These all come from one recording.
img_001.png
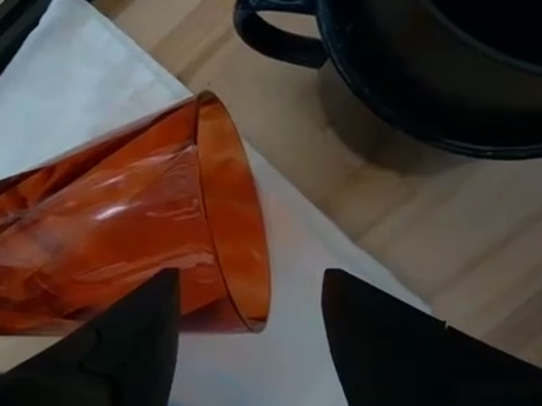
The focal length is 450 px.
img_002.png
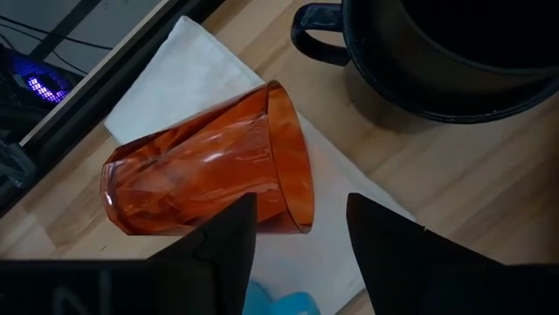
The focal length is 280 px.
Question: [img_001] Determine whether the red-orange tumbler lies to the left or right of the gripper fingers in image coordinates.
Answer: Left

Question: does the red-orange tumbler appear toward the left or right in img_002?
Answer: Left

